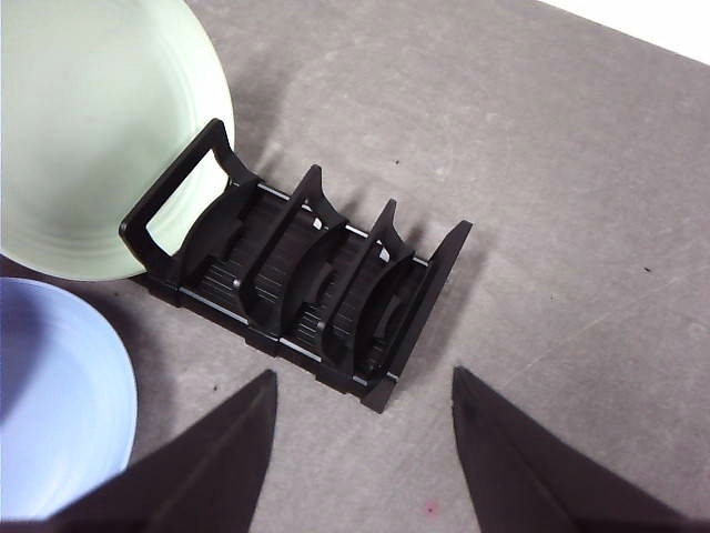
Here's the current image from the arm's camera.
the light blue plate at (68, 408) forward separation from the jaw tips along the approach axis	15.3 cm.
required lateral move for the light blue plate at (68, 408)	Left.
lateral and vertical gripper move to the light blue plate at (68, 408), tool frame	18.3 cm left and 12.2 cm down.
